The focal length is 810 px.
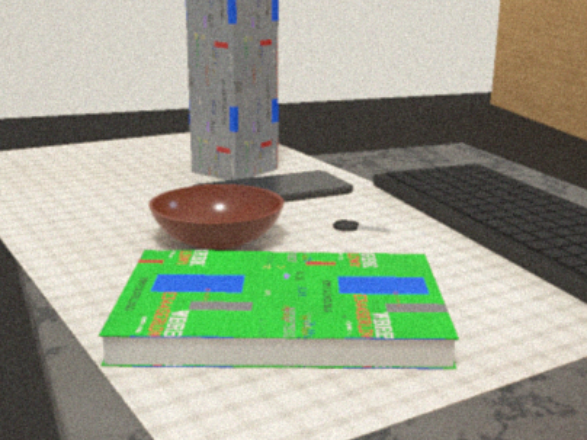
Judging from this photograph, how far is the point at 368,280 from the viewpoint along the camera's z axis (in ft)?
1.757

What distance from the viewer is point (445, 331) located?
1.518 ft

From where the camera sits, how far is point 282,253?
58.4cm

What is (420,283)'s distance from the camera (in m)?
0.531

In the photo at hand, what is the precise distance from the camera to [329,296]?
51.0 centimetres

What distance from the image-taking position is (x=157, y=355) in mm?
461

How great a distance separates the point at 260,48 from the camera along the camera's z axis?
82.9cm

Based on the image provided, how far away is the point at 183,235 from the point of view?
2.050 feet
